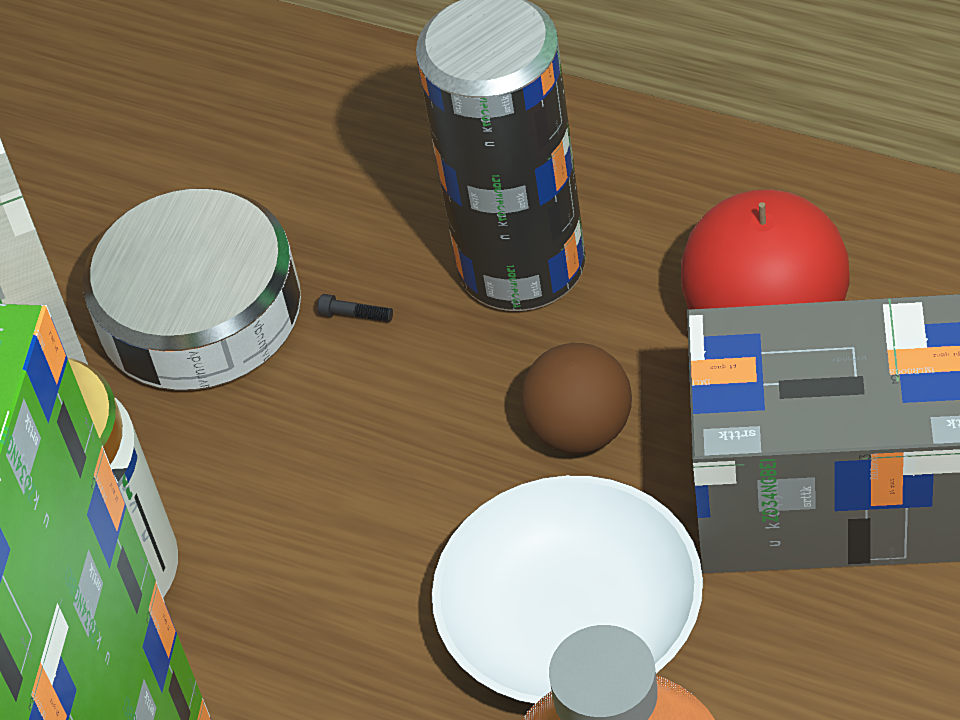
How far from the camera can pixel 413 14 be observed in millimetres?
2272

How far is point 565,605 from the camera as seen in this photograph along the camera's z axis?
942 mm

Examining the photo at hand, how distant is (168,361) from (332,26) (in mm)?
213

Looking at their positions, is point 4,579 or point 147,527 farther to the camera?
point 147,527

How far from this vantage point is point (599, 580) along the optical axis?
0.947 meters

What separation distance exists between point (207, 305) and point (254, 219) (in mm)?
47

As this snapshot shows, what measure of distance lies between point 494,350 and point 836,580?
0.571 feet

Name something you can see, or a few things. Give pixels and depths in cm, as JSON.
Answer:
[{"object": "bowl", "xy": [562, 578], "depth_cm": 94.9}, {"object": "bolt", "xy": [352, 309], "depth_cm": 103.7}]

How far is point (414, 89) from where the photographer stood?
1.119 metres

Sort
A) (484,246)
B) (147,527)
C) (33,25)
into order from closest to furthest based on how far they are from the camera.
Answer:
(147,527)
(484,246)
(33,25)

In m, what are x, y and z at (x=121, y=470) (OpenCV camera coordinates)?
(-0.127, 0.039, 0.905)

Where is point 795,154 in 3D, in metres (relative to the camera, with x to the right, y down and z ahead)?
(0.133, -0.086, 1.070)

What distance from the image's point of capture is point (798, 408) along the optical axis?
89.7 cm

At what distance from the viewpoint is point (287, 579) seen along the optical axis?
3.177 feet

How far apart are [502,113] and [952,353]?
186 mm

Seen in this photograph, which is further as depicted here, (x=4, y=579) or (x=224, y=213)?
(x=224, y=213)

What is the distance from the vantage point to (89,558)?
71.3cm

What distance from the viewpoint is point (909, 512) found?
91.3cm
